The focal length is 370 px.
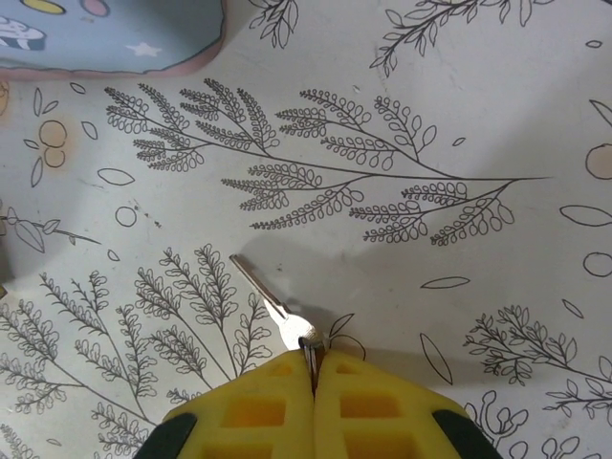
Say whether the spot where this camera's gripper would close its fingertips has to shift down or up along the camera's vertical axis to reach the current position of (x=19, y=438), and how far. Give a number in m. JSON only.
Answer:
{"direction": "down", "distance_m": 0.028}

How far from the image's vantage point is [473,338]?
88 millimetres

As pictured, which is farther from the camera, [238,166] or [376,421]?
[238,166]

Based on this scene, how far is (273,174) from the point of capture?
0.094 metres

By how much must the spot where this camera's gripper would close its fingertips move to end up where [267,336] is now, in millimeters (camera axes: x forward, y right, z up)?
(3, -12, 8)

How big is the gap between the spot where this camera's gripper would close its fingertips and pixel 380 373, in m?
0.021

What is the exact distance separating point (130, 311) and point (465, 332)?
3.46 inches

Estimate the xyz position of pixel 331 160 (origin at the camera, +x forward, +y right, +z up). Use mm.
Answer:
(91, 5, 17)

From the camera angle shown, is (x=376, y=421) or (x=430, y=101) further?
(x=430, y=101)

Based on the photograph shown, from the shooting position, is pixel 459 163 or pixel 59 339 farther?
pixel 59 339

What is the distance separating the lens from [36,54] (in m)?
0.085

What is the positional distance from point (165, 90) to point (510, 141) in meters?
0.086

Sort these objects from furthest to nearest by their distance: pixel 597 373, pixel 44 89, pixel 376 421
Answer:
1. pixel 44 89
2. pixel 597 373
3. pixel 376 421

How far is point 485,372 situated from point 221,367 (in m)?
0.066

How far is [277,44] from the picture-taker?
0.302 feet

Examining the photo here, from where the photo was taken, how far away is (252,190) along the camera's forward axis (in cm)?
9.5

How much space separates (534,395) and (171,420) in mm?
80

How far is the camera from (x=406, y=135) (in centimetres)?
8.8

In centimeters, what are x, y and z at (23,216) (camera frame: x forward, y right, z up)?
(10.8, -8.3, 0.4)

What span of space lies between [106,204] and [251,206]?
1.65 inches

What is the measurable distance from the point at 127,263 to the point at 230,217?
0.033 m

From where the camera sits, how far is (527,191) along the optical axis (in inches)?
3.31

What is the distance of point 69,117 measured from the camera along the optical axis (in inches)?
4.06

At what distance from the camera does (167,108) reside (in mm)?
98

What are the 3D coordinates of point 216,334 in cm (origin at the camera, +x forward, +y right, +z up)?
(9.9, -2.5, -2.8)

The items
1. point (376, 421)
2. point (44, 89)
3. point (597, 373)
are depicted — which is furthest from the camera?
point (44, 89)

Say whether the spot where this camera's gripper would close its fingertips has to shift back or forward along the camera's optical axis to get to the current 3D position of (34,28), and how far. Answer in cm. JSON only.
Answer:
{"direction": "back", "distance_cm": 2.1}
